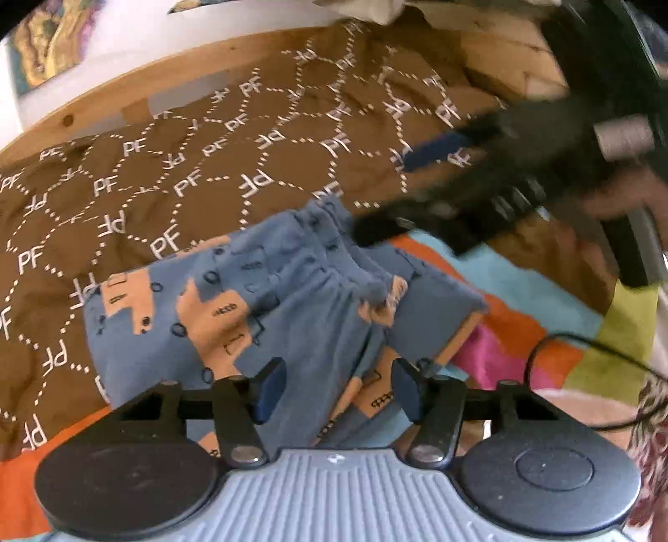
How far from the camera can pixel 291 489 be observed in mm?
51

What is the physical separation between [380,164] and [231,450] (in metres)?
0.303

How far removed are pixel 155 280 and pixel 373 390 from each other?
0.160m

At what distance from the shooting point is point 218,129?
35.6 cm

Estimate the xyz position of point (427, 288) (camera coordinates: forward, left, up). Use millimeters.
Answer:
(198, -59, 0)

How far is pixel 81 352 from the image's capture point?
181 mm

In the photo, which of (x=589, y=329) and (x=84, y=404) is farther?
(x=589, y=329)

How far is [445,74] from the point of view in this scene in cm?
36.8

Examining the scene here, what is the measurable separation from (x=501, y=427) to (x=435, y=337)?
0.384 ft

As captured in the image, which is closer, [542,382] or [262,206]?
[542,382]

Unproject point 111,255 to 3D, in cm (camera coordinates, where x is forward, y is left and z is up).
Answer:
(22.9, 20.9, 3.0)

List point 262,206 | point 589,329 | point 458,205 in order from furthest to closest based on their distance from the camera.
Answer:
point 262,206
point 589,329
point 458,205

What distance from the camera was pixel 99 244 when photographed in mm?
224

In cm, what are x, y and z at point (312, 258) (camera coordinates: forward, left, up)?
(20.7, 1.7, 2.0)

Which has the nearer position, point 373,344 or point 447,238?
point 447,238

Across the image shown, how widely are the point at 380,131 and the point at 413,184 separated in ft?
0.253

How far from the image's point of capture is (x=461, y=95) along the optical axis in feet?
0.999

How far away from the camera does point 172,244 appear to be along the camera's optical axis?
24.6 centimetres

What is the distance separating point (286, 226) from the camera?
0.216 meters

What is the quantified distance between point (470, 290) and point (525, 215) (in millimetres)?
101

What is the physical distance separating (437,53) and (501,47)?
0.126 metres

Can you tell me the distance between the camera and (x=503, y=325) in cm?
19.9

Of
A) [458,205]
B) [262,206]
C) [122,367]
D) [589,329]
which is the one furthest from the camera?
[262,206]
